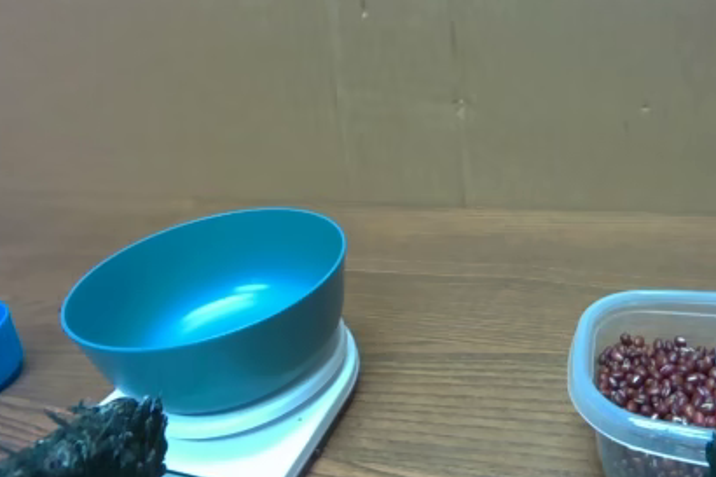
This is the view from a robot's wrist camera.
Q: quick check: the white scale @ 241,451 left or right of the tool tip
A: Left, judging by the image.
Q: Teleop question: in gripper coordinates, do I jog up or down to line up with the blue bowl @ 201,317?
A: Go down.
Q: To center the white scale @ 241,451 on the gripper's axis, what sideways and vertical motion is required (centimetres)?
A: Go 11.4 cm left and 17.8 cm down.
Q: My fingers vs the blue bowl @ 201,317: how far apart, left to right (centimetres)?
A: Approximately 17.7 cm left.
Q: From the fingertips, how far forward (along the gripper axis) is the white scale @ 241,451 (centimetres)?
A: Close to 16.2 cm.
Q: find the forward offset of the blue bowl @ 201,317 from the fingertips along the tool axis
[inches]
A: About 10.7 in, forward only.
